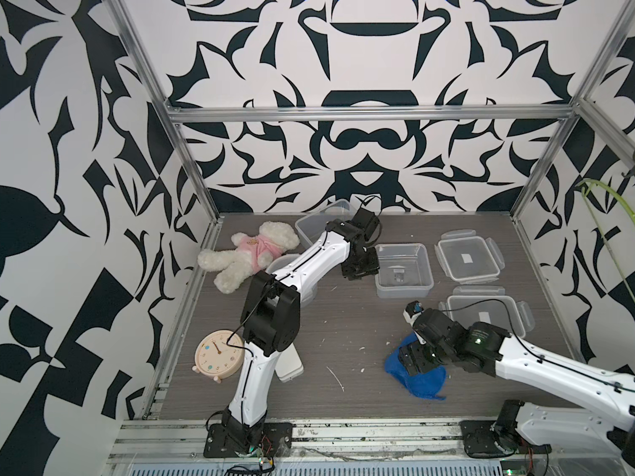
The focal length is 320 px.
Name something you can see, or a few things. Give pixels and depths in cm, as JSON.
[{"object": "white teddy bear pink shirt", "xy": [251, 254], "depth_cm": 99.4}]
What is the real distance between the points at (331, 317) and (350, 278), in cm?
16.7
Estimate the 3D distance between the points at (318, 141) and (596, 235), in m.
0.85
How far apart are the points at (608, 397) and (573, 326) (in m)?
0.62
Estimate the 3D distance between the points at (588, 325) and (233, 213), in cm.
124.6
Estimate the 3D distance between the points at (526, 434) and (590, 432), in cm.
13.6
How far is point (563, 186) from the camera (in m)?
1.00
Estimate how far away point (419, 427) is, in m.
0.78
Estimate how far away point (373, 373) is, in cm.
85.6
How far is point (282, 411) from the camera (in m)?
0.80
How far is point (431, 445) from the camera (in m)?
0.75
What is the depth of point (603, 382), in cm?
44.9
